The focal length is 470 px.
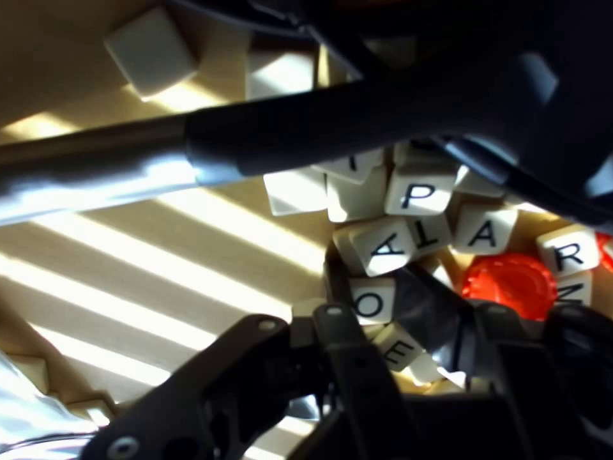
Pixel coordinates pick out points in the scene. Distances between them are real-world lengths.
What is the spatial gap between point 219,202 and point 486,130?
8.3cm

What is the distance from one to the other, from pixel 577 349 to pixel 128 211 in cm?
13.5

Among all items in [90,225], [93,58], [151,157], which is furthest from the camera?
[90,225]

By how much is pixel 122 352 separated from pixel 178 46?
12.5 centimetres

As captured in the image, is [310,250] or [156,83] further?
[310,250]

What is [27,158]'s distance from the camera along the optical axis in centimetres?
11.0

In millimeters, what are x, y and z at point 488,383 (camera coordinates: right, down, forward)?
(37, 31, 96)

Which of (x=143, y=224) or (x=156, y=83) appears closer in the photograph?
(x=156, y=83)

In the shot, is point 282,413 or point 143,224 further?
point 143,224

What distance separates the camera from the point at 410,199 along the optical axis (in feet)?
0.473

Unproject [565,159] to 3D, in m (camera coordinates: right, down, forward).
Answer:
(0.067, -0.018, 0.124)

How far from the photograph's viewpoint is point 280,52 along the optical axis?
0.411 feet

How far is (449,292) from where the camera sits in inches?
5.48

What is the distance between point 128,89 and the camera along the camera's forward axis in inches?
5.22

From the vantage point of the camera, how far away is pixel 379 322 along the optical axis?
0.541 ft

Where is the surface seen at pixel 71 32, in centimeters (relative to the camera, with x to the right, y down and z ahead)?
(-6.3, -5.3, 12.4)

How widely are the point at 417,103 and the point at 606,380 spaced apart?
0.245 feet

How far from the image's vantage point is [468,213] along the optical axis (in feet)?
0.510

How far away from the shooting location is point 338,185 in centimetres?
14.3

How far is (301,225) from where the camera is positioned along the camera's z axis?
0.161 metres

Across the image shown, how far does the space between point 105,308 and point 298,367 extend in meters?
0.094

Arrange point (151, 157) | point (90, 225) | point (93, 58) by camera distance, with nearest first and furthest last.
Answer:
1. point (151, 157)
2. point (93, 58)
3. point (90, 225)

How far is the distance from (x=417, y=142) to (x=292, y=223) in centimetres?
4.9
